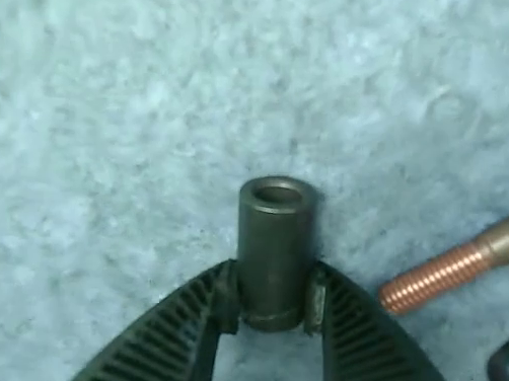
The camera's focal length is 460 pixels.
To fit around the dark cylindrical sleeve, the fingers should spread nineteen millimetres.
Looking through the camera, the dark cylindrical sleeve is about ninety-eight millimetres away.
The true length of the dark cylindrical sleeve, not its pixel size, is thirty-seven millimetres.
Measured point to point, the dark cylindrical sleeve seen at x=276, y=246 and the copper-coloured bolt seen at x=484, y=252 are forty-nine millimetres apart.
